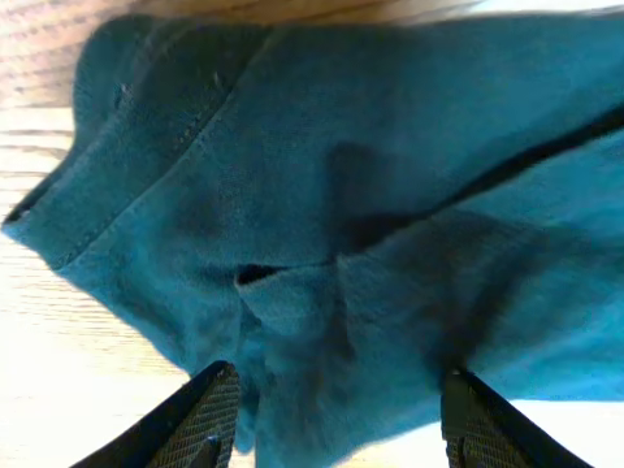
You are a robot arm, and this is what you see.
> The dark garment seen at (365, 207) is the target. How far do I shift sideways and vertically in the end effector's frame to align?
0.7 cm to the right, then 3.1 cm up
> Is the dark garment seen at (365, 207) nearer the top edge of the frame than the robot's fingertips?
yes
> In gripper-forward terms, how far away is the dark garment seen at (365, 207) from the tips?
3.0 cm
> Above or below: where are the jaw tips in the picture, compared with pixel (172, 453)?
above
